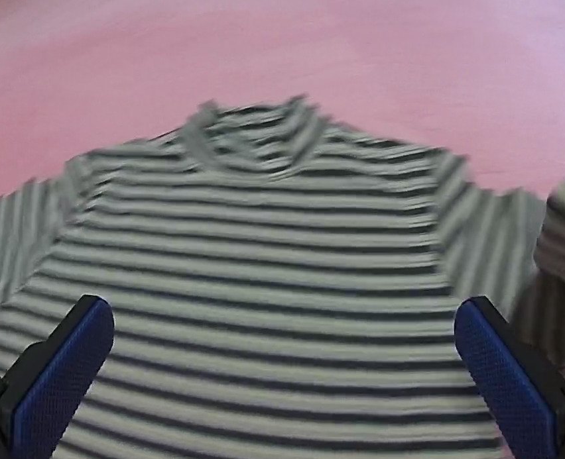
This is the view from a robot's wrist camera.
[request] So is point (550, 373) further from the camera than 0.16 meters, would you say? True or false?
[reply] false
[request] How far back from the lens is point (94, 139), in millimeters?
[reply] around 433 millimeters
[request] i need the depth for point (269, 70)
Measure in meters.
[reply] around 0.485 meters
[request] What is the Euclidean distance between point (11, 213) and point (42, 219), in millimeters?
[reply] around 49 millimeters
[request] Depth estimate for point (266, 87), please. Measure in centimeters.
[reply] around 46.4 centimeters
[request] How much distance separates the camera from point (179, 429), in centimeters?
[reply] around 24.7 centimeters
